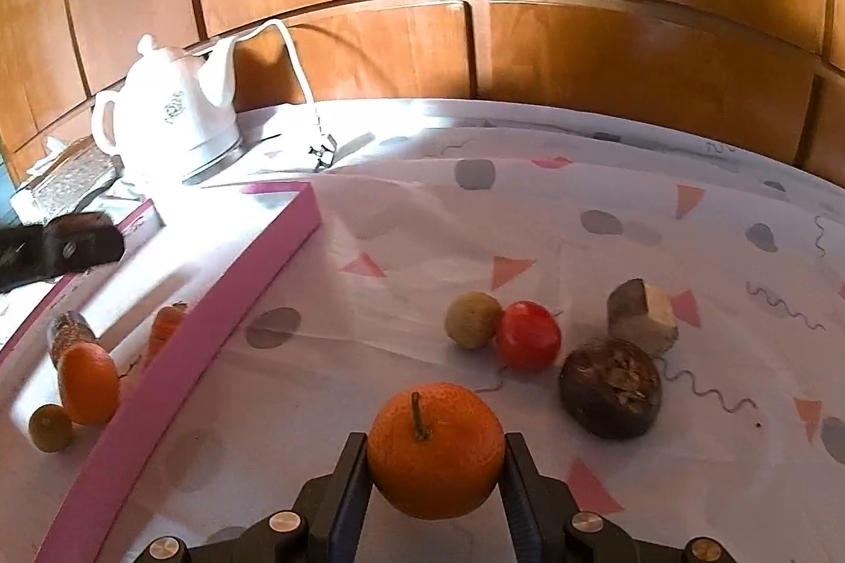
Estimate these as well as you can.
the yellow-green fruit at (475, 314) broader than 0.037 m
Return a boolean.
false
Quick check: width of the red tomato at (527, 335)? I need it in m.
approx. 0.028 m
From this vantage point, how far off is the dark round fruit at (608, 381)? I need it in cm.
approx. 14.5 cm
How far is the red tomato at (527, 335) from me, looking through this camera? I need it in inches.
approx. 6.6 in
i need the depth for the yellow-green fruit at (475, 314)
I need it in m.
approx. 0.176 m
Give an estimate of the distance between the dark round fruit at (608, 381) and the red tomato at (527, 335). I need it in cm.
approx. 3.9 cm
